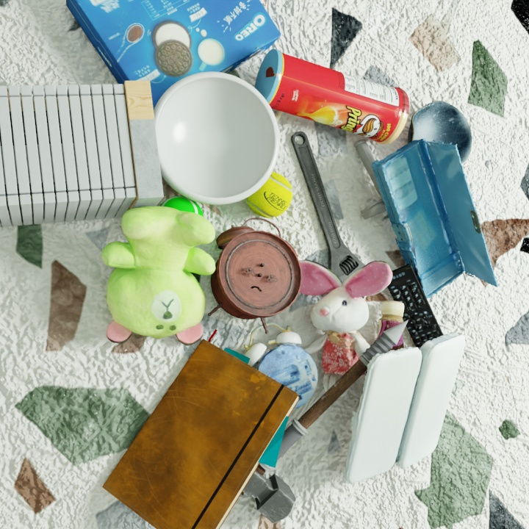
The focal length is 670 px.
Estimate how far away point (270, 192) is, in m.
0.925
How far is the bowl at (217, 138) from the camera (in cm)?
91.9
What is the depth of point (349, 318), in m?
0.912
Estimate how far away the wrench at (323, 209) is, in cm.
100.8
